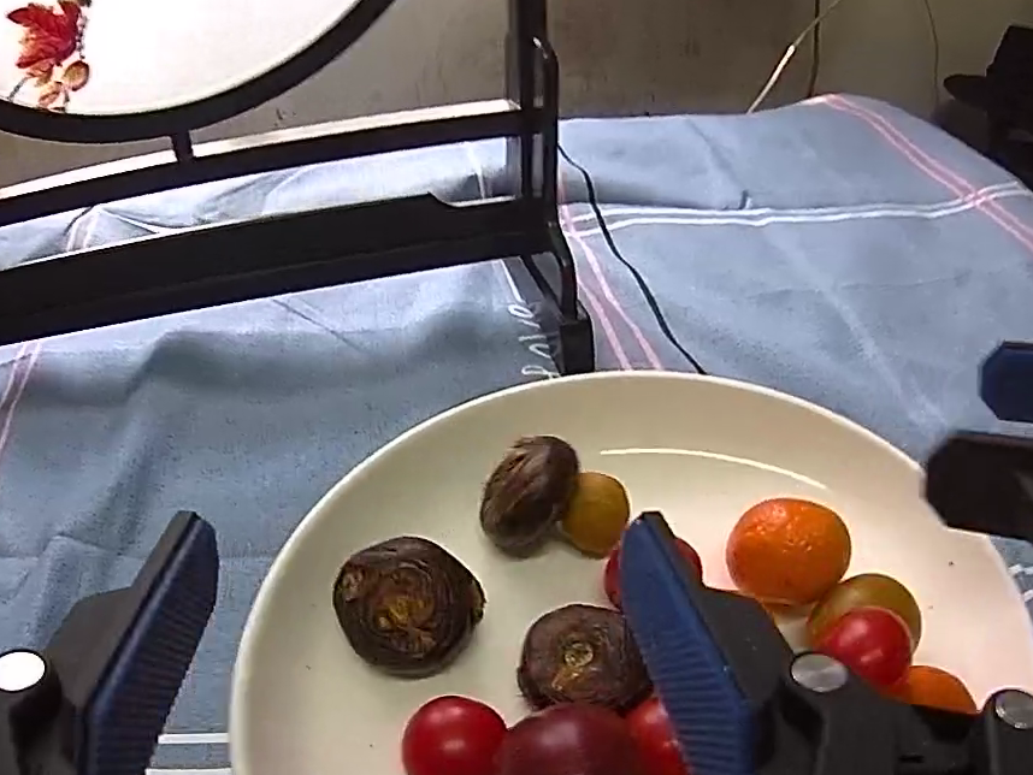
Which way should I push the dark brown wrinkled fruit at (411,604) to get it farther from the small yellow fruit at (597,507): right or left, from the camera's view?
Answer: left
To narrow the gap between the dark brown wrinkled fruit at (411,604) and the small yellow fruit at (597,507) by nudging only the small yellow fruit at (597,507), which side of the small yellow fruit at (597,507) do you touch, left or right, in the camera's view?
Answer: right
